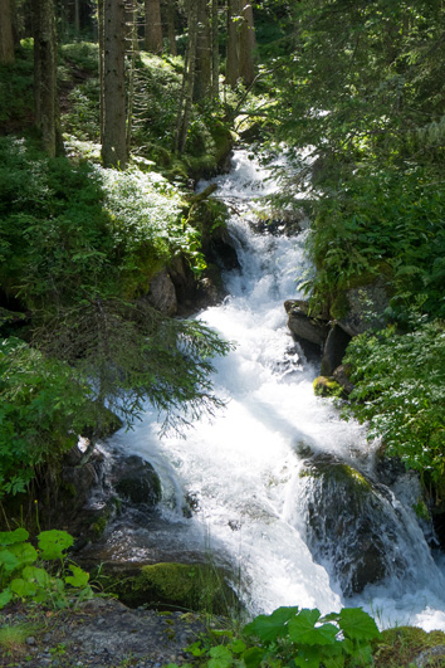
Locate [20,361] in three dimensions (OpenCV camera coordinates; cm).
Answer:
(-164, 20, 581)

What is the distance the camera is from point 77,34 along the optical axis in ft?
99.2

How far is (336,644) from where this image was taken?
421 centimetres

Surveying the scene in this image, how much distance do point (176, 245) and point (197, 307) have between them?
6.02 feet

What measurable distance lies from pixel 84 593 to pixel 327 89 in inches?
195

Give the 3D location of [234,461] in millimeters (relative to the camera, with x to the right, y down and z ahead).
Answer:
(168, 1517, 8511)

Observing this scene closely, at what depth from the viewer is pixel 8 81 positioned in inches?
584

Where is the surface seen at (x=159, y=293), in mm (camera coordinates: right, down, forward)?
(-990, -665, 10813)

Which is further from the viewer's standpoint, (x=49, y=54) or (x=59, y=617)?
(x=49, y=54)

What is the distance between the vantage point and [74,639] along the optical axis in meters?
4.58

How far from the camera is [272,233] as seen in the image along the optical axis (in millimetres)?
13247

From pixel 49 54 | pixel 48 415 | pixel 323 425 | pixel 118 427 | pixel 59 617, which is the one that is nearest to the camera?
pixel 59 617

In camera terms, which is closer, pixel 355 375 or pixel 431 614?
pixel 431 614

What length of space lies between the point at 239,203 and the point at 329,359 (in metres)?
5.30

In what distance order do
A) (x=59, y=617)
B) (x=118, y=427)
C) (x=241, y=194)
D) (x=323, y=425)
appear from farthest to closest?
1. (x=241, y=194)
2. (x=323, y=425)
3. (x=118, y=427)
4. (x=59, y=617)

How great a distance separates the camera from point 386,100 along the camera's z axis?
609 centimetres

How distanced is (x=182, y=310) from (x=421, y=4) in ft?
22.5

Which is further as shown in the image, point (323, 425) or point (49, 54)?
point (49, 54)

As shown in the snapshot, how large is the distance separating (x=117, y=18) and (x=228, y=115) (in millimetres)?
6085

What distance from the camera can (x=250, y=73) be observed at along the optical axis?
18.9m

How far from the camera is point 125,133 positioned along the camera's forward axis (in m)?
12.1

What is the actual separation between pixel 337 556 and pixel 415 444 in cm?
142

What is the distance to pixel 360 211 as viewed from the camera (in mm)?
9499
